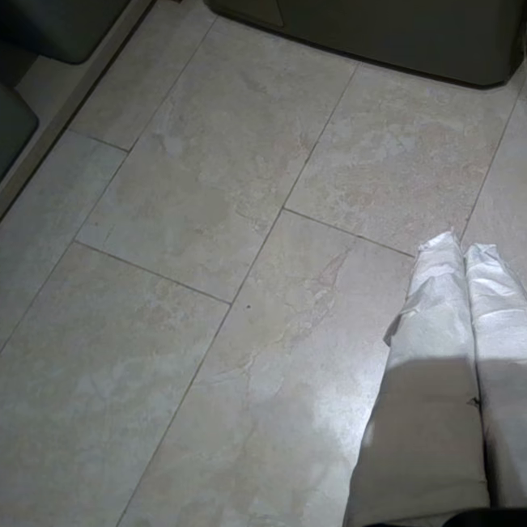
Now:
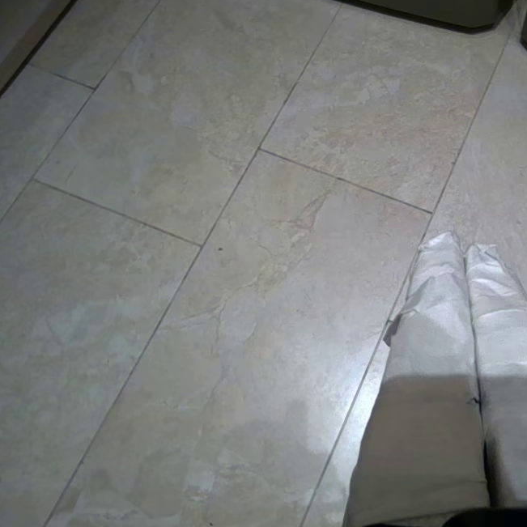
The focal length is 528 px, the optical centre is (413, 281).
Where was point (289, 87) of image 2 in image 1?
[310, 146]
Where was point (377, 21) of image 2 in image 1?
[393, 79]
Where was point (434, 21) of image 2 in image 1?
[447, 78]
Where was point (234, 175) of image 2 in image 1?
[260, 234]
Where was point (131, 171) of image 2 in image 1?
[164, 231]
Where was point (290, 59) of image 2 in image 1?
[310, 119]
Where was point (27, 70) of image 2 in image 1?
[66, 135]
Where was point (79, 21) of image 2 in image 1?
[113, 85]
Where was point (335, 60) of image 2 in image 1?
[353, 119]
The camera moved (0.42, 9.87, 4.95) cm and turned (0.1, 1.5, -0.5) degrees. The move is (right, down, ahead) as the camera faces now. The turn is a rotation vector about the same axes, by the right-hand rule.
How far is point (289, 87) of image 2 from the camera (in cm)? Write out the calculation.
In image 1: (310, 146)
Lens distortion: small
Corrected for the turn = (310, 146) rotated by (-0.1, -1.5, 0.5) degrees = (297, 145)
Shift in y = 145 − 87 = 58 px
Pixels from centre = 145 − 281 = -136 px
Depth = (focal length × move down − pixels from centre × move ahead) ÷ shift = (528 × 9.87 − (-136) × 4.95) ÷ 58 = (5211.36 − (-673.2)) ÷ 58 = 5884.56 ÷ 58 = 101.5 cm
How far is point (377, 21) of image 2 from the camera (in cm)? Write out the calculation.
In image 1: (393, 79)
Lens distortion: small
Corrected for the turn = (393, 79) rotated by (-0.1, -1.5, 0.5) degrees = (381, 80)
Shift in y = 80 − 21 = 59 px
Pixels from centre = 80 − 281 = -201 px
Depth = (focal length × move down − pixels from centre × move ahead) ÷ shift = (528 × 9.87 − (-201) × 4.95) ÷ 59 = (5211.36 − (-994.95)) ÷ 59 = 6206.31 ÷ 59 = 105.2 cm
